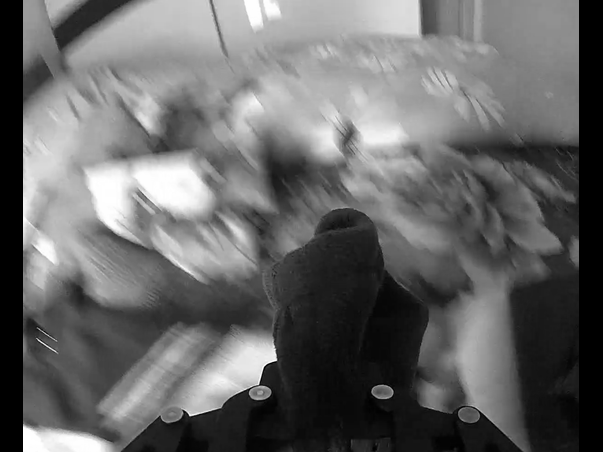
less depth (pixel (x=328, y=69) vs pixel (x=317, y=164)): Pixel (x=317, y=164)
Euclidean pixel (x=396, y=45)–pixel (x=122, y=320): 96.8 centimetres
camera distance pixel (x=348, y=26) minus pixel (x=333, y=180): 79.9 centimetres
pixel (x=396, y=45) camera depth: 73.4 centimetres
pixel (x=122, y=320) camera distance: 25.2 centimetres
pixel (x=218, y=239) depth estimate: 25.1 centimetres
